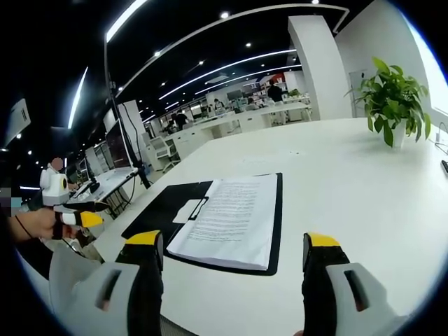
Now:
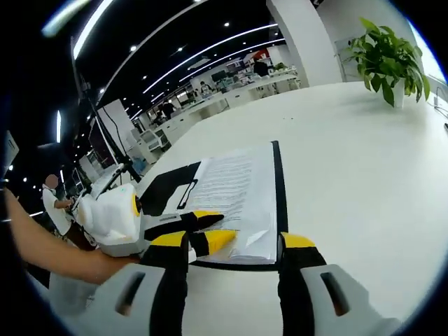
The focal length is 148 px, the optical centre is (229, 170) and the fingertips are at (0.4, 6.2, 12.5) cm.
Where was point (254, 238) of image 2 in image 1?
[253, 249]
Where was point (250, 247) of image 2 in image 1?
[248, 256]
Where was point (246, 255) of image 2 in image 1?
[245, 262]
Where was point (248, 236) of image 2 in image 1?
[248, 248]
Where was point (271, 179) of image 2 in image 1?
[272, 206]
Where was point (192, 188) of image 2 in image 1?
[204, 204]
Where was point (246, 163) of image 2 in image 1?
[253, 189]
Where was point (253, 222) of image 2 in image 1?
[254, 237]
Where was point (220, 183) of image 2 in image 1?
[228, 203]
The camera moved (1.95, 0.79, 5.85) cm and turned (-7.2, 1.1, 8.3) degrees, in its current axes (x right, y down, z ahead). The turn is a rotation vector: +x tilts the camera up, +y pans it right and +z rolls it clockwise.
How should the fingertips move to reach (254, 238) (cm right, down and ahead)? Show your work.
In image 1: (253, 249)
Lens distortion: too large to triangulate
Depth ≈ 18.0 cm
Right of the camera ≈ 3.3 cm
Down from the camera ≈ 9.0 cm
From the fingertips = (right, down, depth) − fingertips = (3.3, 9.0, 18.0) − (0.4, 6.2, 12.5) = (2.9, 2.8, 5.5) cm
Between the fingers? no
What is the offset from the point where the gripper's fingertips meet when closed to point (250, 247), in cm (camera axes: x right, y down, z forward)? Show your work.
In image 1: (248, 256)
Lens distortion: too large to triangulate
Depth ≈ 17.1 cm
Right of the camera ≈ 2.7 cm
Down from the camera ≈ 9.8 cm
From the fingertips = (right, down, depth) − fingertips = (2.7, 9.8, 17.1) − (0.4, 6.2, 12.5) = (2.3, 3.6, 4.6) cm
Between the fingers? no
